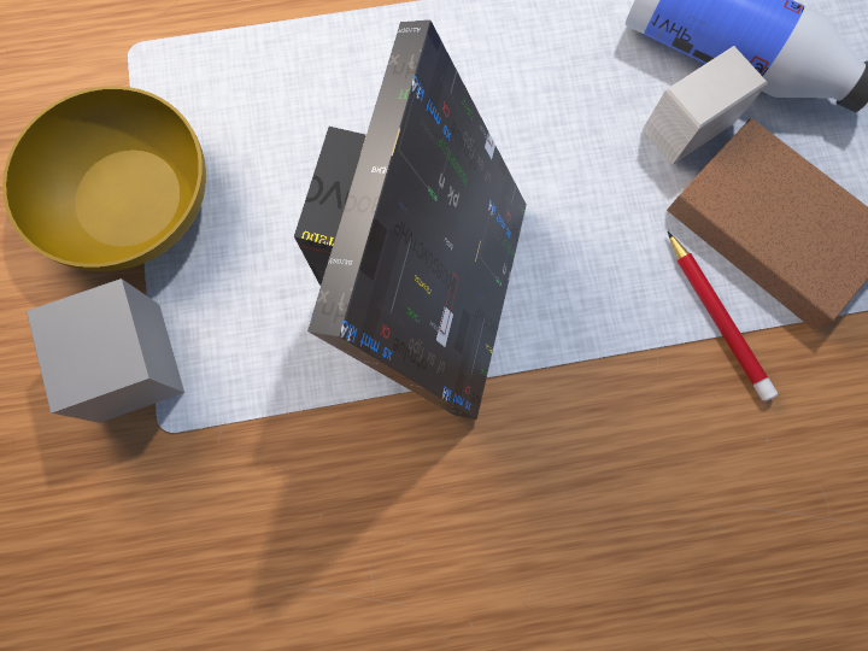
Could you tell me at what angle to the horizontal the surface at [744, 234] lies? 0°
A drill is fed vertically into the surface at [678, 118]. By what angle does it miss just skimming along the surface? 0°
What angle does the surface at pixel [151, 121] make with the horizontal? 50°
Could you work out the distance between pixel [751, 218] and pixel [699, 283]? 0.052 m
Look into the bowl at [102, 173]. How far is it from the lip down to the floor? 0.035 m
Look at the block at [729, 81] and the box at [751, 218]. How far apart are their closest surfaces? 0.007 m
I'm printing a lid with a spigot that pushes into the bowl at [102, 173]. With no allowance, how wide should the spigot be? 0.119 m
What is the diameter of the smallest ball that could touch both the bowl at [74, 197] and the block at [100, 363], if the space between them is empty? 0.018 m
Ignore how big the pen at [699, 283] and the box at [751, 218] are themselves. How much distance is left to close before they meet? 0.013 m
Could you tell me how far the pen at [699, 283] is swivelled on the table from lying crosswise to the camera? 64°
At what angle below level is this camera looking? 76°
